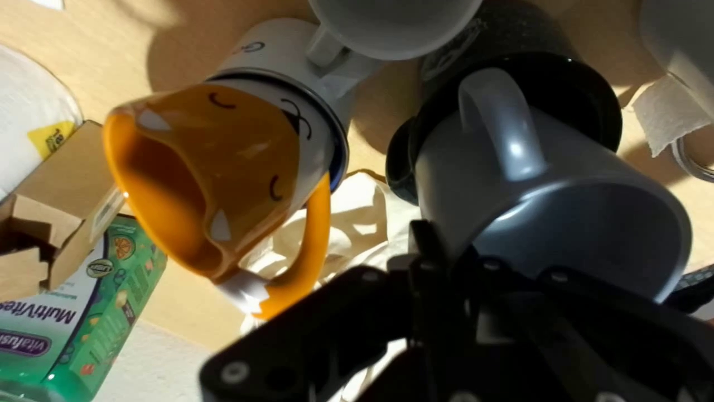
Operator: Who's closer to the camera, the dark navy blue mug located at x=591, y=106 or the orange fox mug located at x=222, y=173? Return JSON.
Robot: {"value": "orange fox mug"}
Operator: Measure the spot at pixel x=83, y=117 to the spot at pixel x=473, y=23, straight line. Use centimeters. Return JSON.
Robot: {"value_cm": 31.1}
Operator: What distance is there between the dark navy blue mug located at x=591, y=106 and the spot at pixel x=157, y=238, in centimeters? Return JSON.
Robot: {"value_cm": 22.2}
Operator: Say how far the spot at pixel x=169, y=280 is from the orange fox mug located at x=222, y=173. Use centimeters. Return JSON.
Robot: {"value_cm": 38.8}
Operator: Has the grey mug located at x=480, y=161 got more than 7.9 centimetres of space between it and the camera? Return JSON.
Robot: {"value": true}
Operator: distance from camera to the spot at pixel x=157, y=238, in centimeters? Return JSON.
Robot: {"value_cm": 20.9}
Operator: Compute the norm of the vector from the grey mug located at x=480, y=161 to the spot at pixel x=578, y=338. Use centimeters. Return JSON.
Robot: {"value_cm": 7.4}
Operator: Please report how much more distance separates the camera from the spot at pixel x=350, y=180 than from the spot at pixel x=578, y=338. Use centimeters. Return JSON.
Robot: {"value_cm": 26.0}
